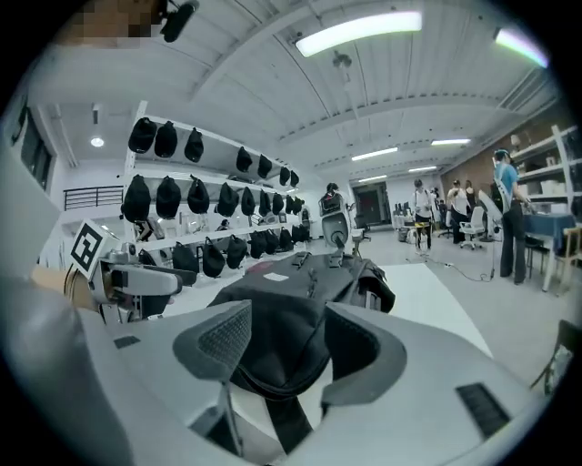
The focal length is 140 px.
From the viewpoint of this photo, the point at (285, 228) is 175 centimetres away.
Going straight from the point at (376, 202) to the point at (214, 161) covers 528 centimetres.
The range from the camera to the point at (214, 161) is 130 centimetres.
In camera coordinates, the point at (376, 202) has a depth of 458 centimetres.
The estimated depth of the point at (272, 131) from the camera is 233 centimetres.
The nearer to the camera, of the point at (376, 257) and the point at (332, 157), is the point at (376, 257).
